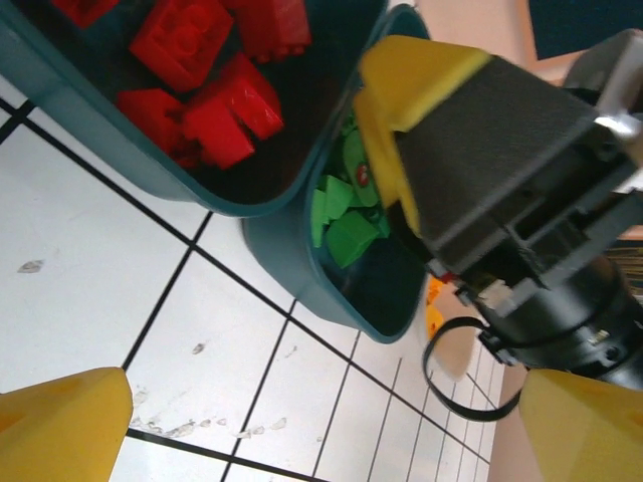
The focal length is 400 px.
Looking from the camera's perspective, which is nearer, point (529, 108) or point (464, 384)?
point (529, 108)

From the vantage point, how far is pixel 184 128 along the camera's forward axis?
195mm

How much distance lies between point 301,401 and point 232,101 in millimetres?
227

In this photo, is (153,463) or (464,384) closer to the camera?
(153,463)

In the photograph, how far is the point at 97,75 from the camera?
184mm

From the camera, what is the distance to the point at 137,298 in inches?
8.01

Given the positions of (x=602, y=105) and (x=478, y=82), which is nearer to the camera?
(x=478, y=82)

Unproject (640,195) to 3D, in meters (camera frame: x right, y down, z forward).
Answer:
(0.105, -0.016, 0.128)

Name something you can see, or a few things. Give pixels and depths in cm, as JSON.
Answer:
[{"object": "red container", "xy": [60, 95], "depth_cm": 13.7}]

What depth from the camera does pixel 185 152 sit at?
0.198m

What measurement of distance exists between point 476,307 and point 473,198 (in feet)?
0.247

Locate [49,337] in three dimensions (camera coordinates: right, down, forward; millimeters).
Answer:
(-118, 41, 172)

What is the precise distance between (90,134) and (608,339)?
0.728 feet

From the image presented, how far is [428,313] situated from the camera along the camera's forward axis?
0.419 metres

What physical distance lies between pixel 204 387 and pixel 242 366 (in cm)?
3.0

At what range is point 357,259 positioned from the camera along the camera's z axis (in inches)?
14.15

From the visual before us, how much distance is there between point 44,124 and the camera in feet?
0.555

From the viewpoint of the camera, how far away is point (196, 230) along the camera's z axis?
23.1cm
